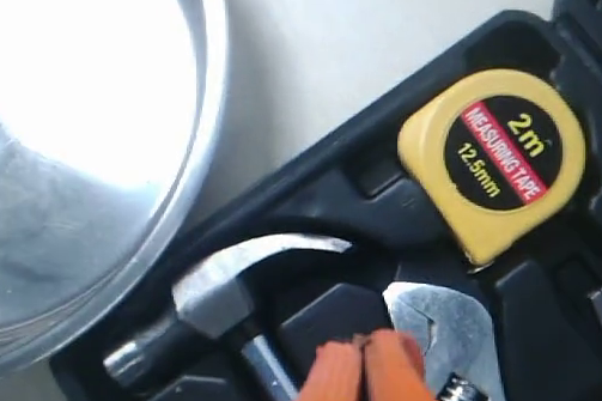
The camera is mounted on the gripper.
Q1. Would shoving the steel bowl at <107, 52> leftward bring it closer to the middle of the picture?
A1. No.

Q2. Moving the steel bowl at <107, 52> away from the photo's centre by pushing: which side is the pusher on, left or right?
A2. Right.

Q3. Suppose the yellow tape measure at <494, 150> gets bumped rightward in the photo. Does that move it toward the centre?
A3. No.

